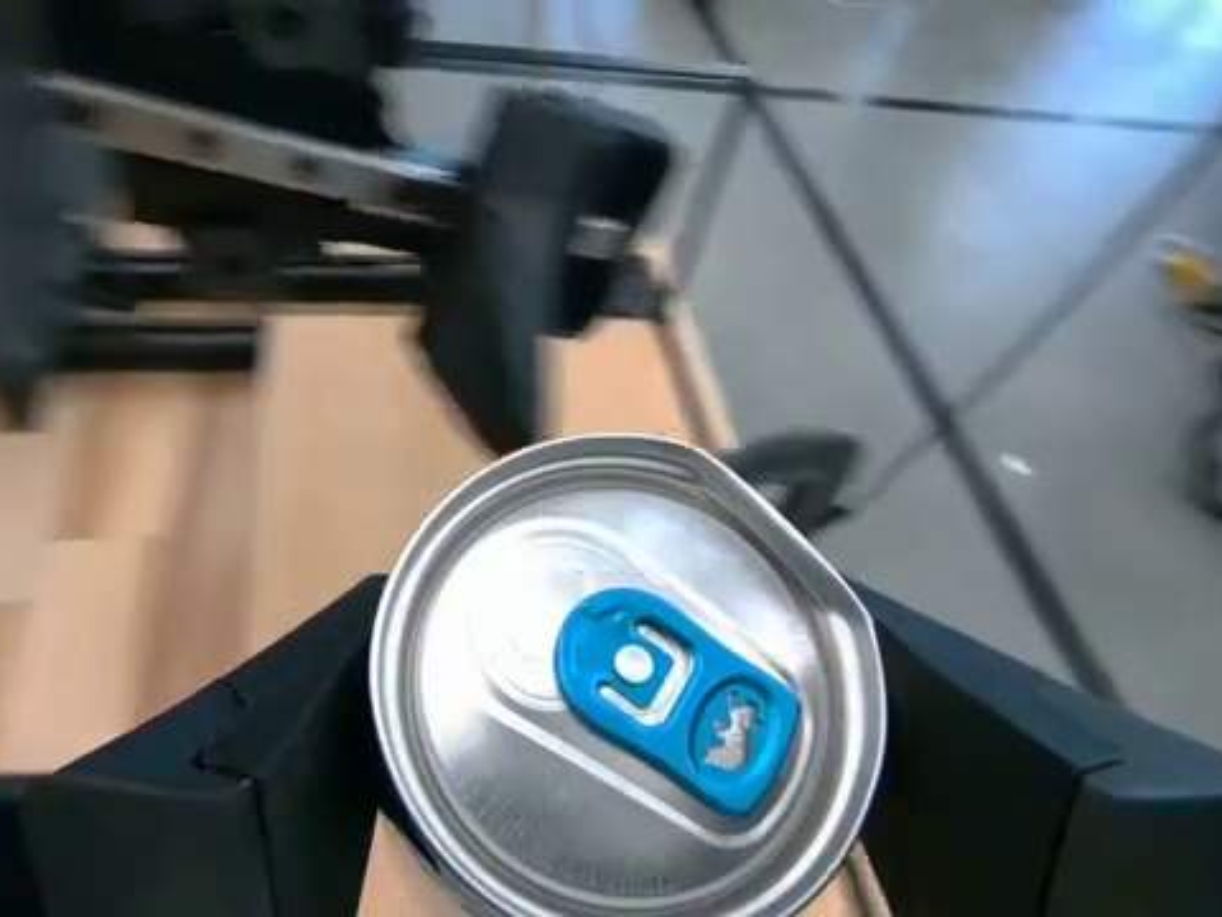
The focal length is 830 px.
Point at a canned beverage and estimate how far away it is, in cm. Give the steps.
Location: (630, 711)
Edges: (370, 672), (881, 678)
Apparent span = √((881 - 370)² + (678 - 672)²) = 511 px
Real span ≈ 5.1 cm
Distance from the camera = focal length · real span / apparent span = 830 · 5.1 / 511 = 8.3 cm
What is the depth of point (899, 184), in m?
2.368
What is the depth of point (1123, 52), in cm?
322.2
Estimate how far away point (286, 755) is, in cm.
6.4
